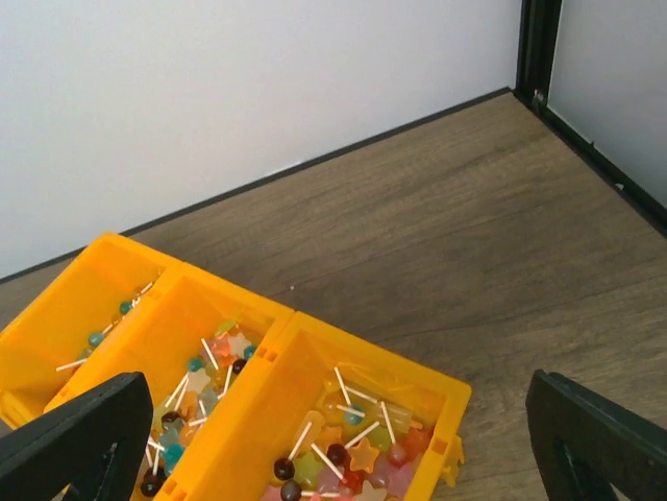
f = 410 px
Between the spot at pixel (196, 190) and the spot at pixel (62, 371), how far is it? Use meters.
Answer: 0.260 meters.
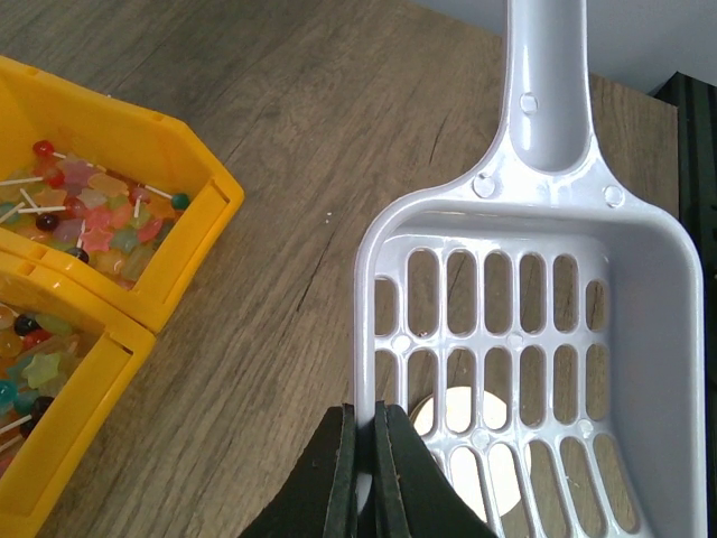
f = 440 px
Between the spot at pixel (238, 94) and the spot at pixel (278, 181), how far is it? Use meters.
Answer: 0.108 meters.
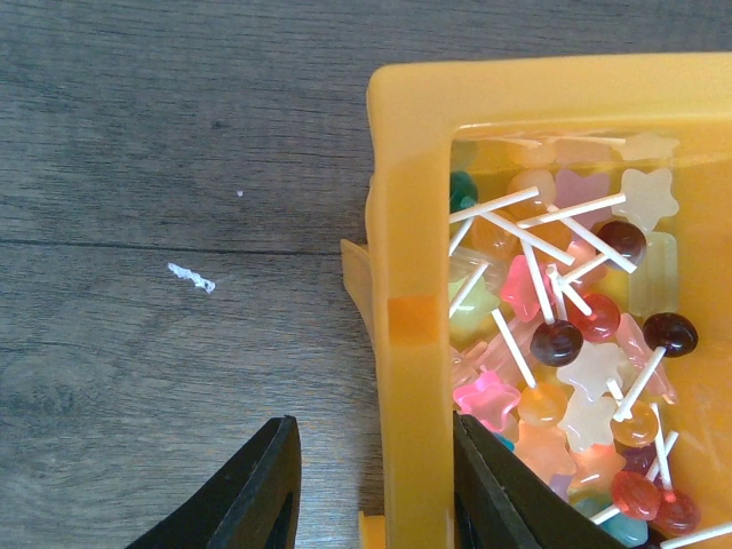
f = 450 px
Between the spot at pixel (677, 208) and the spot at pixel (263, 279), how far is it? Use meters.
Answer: 0.133 meters.
